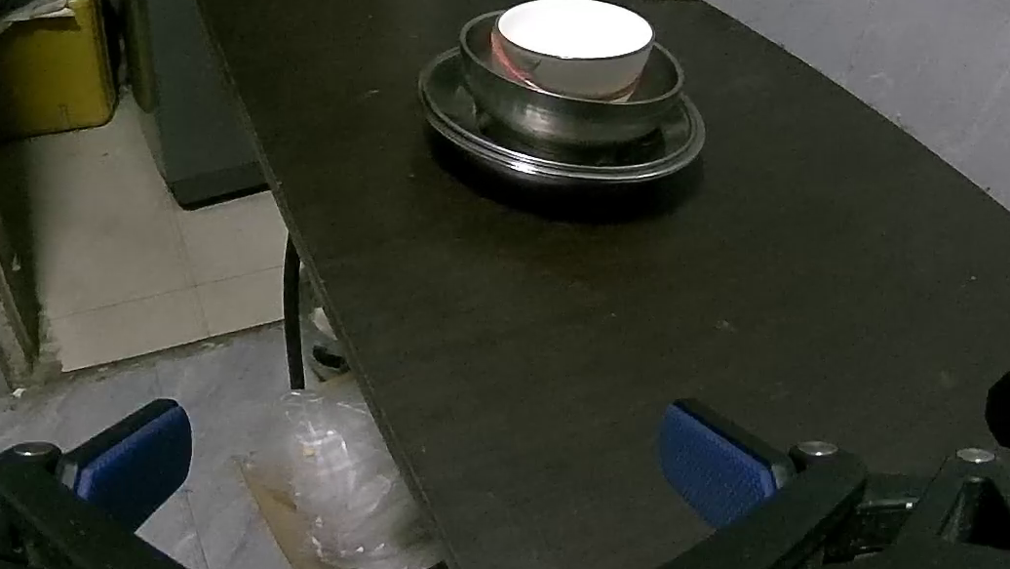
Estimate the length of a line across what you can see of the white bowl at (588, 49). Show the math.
Physical size ~ 8.5 cm
Edge pixels: (495, 31), (646, 61)
Size in the image = sqrt((646 - 495)**2 + (61 - 31)**2) = 154 px
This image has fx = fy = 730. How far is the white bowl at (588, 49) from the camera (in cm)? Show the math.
Depth = focal length * physical size / size in the image = 730 * 8.5 / 154 = 40.3 cm
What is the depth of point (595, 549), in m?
0.23
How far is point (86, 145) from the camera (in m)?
1.65
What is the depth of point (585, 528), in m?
0.24
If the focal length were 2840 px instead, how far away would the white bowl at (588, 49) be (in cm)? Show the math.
Depth = focal length * physical size / size in the image = 2840 * 8.5 / 154 = 156.8 cm
